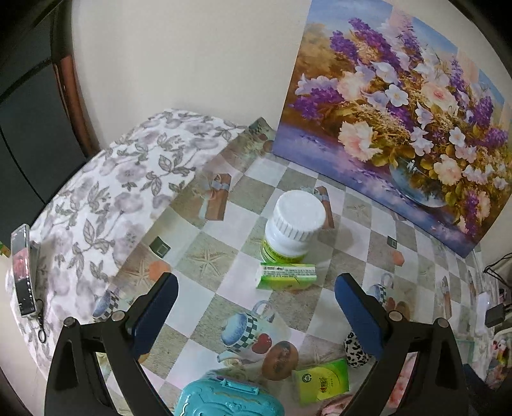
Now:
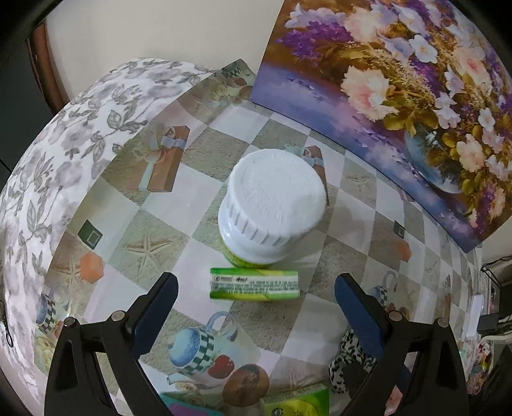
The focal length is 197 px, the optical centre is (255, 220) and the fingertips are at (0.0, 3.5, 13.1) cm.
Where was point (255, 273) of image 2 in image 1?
[288, 265]
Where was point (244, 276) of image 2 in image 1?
[281, 266]
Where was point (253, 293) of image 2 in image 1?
[287, 277]
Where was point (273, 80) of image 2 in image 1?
[289, 137]
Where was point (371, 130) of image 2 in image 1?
[363, 169]
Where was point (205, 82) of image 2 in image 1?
[238, 139]
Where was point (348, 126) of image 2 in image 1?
[346, 168]
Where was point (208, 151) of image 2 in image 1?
[246, 193]
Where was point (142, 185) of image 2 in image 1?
[201, 215]
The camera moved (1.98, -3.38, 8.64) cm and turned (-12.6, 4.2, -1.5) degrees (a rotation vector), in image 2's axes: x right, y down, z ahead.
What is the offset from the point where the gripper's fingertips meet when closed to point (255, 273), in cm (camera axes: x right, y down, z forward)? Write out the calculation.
Same point in image 1: (288, 265)
Lens distortion: small
Corrected for the turn = (288, 265) rotated by (12.6, -4.2, 1.5) degrees = (272, 221)
Disparity in y = 221 - 273 = -52 px
Pixels from centre = 221 - 220 = 1 px
Depth = (focal length × move down - pixels from centre × move ahead) / disparity = (197 × (-3.38) - 1 × 8.64) / (-52) = (-665.86 - 8.64) / (-52) = -674.5 / (-52) = 13.0 cm
Right of the camera = (x - centre x) × depth / focal length = (255 - 255) × 13.0 / 197 = 0.0 cm
Down from the camera = (y - centre y) × depth / focal length = (273 - 220) × 13.0 / 197 = 3.5 cm
From the fingertips = (right, down, depth) - fingertips = (0.0, 3.5, 13.0) - (0.0, 3.5, 13.1) = (0.0, 0.0, -0.1) cm
Between the fingers? yes
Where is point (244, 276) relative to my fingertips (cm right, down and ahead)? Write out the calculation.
Same point in image 1: (281, 266)
Lens distortion: small
Corrected for the turn = (281, 266) rotated by (12.6, -4.2, 1.5) degrees = (265, 222)
Disparity in y = 222 - 276 = -54 px
Pixels from centre = 222 - 220 = 2 px
Depth = (focal length × move down - pixels from centre × move ahead) / disparity = (197 × (-3.38) - 2 × 8.64) / (-54) = (-665.86 - 17.28) / (-54) = -683.14 / (-54) = 12.7 cm
Right of the camera = (x - centre x) × depth / focal length = (244 - 255) × 12.7 / 197 = -0.7 cm
Down from the camera = (y - centre y) × depth / focal length = (276 - 220) × 12.7 / 197 = 3.6 cm
From the fingertips = (right, down, depth) - fingertips = (-0.7, 3.6, 12.7) - (0.0, 3.5, 13.1) = (-0.7, 0.1, -0.4) cm
Between the fingers? yes
